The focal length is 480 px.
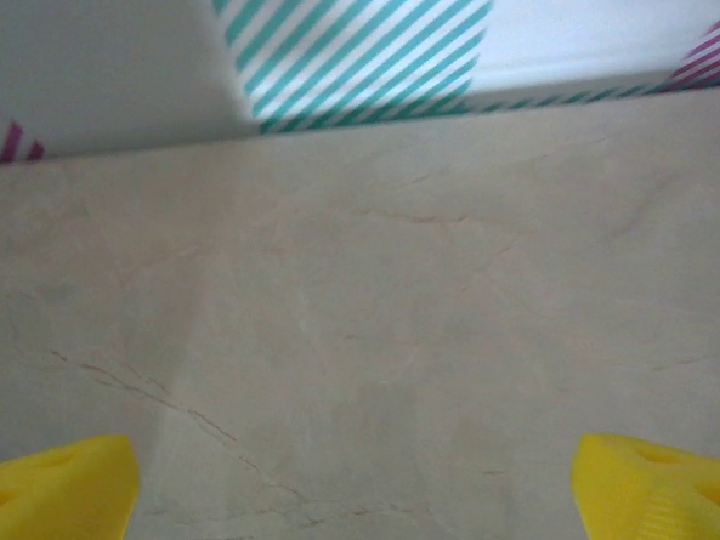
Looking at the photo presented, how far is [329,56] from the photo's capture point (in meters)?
0.165

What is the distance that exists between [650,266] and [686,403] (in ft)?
0.156

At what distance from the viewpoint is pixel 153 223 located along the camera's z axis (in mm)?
181

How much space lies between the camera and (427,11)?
153mm

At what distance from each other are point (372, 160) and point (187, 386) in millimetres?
108

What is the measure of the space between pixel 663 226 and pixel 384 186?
4.06 inches

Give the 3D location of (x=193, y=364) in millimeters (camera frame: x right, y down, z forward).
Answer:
(-58, 33, 165)

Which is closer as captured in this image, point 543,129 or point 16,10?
point 16,10

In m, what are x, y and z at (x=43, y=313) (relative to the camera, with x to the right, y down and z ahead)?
(-0.117, 0.016, 0.172)

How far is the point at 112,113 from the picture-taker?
17.6 cm

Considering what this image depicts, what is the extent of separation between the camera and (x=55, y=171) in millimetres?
189

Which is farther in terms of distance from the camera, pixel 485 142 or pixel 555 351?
pixel 485 142

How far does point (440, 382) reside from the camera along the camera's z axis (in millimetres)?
161

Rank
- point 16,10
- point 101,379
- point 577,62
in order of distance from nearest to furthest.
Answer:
point 16,10, point 101,379, point 577,62

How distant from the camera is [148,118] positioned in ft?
0.594

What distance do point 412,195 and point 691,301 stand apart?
0.343 feet

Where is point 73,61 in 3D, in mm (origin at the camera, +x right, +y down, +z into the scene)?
(-93, -68, 152)

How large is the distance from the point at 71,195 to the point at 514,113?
178 mm

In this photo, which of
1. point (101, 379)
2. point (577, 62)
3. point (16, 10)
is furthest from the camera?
point (577, 62)

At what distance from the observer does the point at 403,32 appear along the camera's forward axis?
0.525 ft

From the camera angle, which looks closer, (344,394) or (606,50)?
(344,394)

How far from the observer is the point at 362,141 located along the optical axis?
18.9 centimetres

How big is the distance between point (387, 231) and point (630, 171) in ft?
0.312
